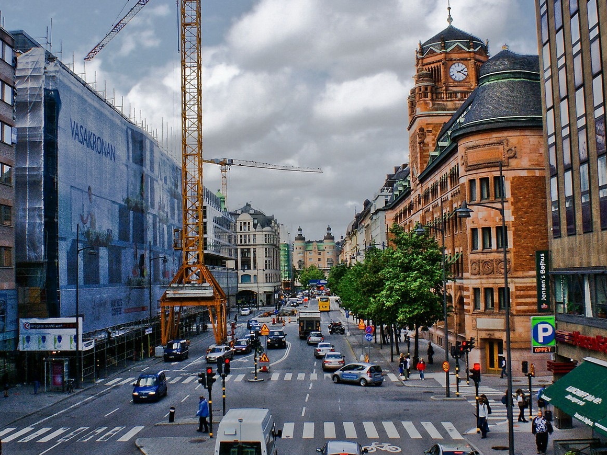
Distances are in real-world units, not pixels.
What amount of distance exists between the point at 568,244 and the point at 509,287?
66.4ft

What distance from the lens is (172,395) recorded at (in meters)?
42.3

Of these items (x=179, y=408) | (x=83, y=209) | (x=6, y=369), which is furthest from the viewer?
(x=83, y=209)

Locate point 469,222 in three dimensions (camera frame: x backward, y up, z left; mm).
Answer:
(-51762, 405, -12458)

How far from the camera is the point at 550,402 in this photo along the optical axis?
93.7 feet

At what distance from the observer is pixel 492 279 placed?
165ft

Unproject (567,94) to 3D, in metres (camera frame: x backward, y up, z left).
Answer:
(-30.80, 5.90, -11.64)

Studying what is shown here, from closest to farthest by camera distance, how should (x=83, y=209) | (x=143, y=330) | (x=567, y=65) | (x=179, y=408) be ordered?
(x=567, y=65)
(x=179, y=408)
(x=83, y=209)
(x=143, y=330)

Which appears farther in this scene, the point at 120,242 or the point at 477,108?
the point at 120,242

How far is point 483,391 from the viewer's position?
4277cm

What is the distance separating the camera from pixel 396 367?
55599mm

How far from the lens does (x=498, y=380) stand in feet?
157

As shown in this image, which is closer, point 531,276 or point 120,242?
point 531,276

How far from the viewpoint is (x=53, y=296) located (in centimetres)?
5030

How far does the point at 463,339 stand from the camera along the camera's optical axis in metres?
56.1

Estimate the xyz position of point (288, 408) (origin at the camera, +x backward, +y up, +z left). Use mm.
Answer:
(-36297, -9838, 837)

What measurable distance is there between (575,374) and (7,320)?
35744mm

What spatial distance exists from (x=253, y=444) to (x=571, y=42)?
21936 millimetres

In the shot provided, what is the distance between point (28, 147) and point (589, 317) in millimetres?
40699

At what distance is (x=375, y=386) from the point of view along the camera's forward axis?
150ft

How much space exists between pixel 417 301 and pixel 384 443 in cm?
2631

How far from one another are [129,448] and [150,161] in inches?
2145

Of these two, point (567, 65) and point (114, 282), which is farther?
point (114, 282)
